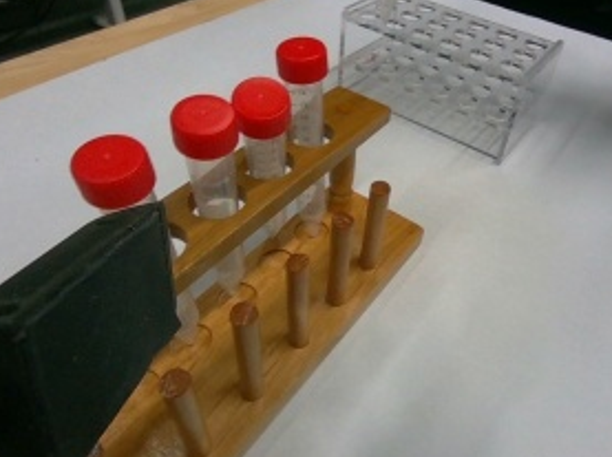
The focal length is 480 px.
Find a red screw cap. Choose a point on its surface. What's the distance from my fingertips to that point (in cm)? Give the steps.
Where the fingertips would meet: at (403, 235), depth ≈ 11.4 cm
Red screw cap: at (109, 164), depth ≈ 13.2 cm
Ahead = object depth - fingertip depth = 13.2 - 11.4 = 1.8 cm
Right of the fingertips ≈ -7.9 cm
Down from the fingertips ≈ -1.8 cm
Straight-line distance = √(ahead² + right² + down²) = √(1.8² + (-7.9)² + (-1.8)²) = 8.3 cm
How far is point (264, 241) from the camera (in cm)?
27.0
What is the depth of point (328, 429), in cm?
21.4
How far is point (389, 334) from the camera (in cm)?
25.1
